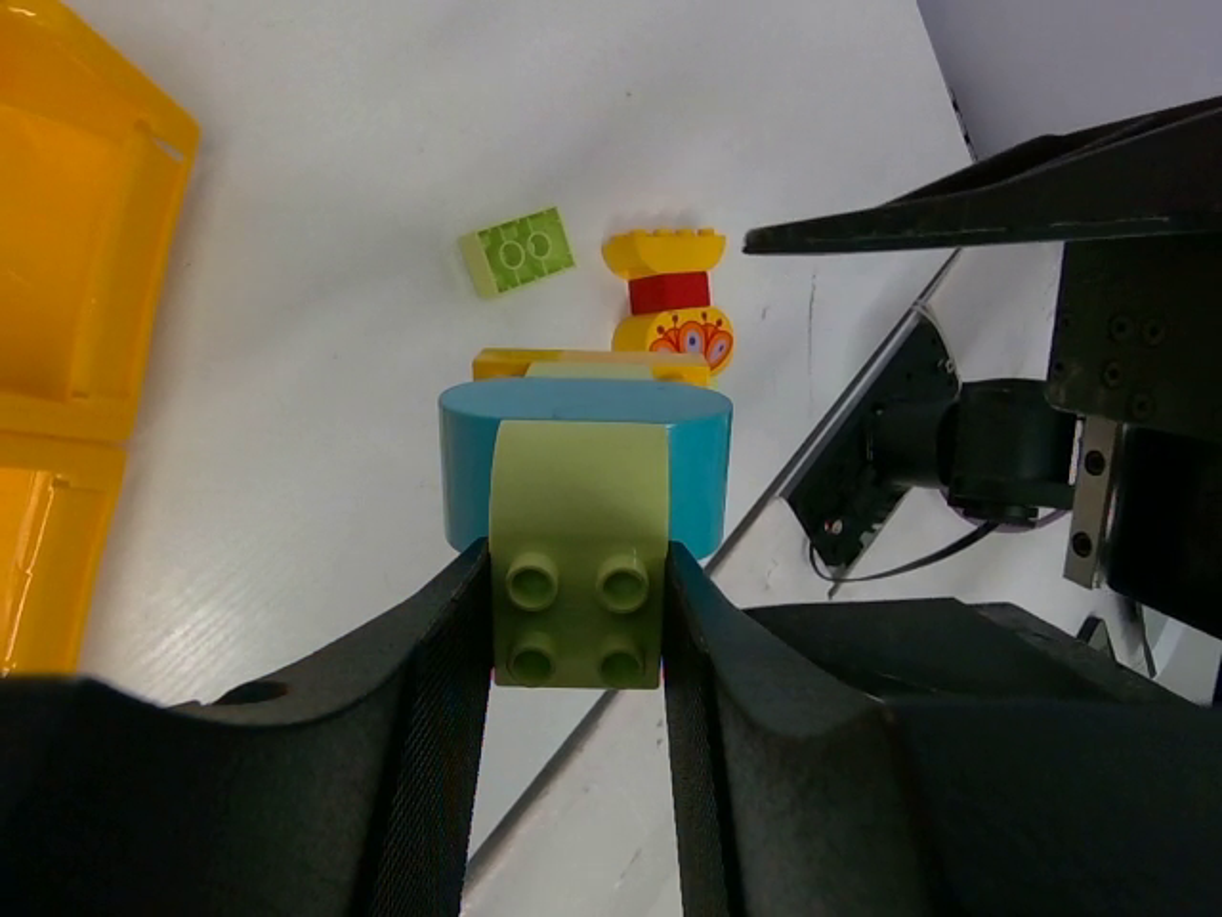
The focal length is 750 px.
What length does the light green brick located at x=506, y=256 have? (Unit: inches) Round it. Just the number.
2
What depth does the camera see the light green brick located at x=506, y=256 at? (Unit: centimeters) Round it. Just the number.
35
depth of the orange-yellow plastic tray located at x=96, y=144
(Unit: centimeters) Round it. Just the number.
26
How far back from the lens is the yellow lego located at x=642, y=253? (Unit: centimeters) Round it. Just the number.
39
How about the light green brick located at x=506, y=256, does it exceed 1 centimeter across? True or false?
True.
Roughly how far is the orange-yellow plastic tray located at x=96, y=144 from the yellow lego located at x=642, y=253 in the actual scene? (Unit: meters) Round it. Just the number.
0.24
